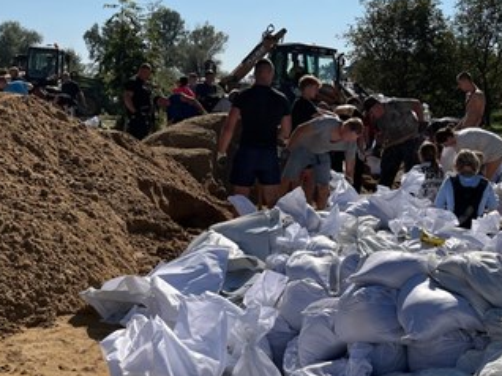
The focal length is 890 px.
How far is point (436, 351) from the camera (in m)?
3.602
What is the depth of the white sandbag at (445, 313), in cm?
362.5
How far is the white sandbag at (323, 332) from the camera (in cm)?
380.3
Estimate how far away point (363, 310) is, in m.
3.732
